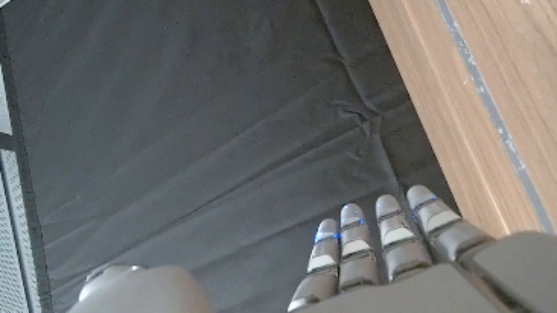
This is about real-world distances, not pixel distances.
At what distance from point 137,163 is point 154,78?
0.17 meters

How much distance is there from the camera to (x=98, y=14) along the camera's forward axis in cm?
86.5

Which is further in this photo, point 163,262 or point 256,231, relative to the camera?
point 163,262

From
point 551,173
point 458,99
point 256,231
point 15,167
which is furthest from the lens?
point 15,167

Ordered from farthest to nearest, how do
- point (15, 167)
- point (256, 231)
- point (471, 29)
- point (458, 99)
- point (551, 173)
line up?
point (15, 167)
point (256, 231)
point (458, 99)
point (471, 29)
point (551, 173)

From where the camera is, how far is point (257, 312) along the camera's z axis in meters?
0.57

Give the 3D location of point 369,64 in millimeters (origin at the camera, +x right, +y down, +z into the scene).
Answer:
(159, -143, 603)

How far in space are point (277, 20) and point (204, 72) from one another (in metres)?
0.17

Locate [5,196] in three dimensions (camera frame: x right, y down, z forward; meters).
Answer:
(-1.139, 0.166, 1.489)

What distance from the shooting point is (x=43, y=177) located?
816mm

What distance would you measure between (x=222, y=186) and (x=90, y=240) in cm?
32.2

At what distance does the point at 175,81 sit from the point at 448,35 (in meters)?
0.56

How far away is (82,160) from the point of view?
0.78 meters

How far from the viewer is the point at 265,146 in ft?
2.08

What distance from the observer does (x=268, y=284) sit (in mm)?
571

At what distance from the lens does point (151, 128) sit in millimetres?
737

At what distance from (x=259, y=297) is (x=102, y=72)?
1.929 ft

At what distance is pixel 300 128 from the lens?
61.9 centimetres

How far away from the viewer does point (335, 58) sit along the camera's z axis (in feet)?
2.06

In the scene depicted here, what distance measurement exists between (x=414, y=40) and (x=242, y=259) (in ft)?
1.37

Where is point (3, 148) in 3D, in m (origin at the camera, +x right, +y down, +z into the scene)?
(-1.193, -0.021, 1.580)

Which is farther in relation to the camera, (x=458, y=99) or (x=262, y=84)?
(x=262, y=84)

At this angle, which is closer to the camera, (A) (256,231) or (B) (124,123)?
(A) (256,231)
